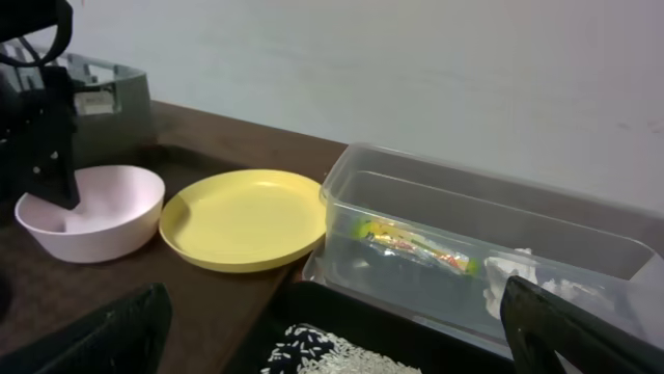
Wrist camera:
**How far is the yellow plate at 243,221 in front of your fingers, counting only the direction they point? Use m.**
For the fingertips to be even with the yellow plate at 243,221, the arm must advance 0.261 m.

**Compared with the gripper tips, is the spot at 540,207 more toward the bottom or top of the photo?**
The spot at 540,207 is closer to the top edge than the gripper tips.

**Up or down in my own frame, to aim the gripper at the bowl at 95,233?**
To aim directly at the bowl at 95,233, the end effector must shift, in its own frame, down.

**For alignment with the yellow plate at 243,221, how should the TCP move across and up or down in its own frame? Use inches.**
The in-plane displacement from the gripper axis to the yellow plate at 243,221 amounts to 3.9 in to the left and 5.0 in down.

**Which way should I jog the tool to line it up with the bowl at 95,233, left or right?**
The lateral correction needed for the bowl at 95,233 is to the left.

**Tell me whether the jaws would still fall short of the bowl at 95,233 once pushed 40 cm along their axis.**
no

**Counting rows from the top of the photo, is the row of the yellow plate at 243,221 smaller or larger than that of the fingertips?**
The row number is smaller for the yellow plate at 243,221.

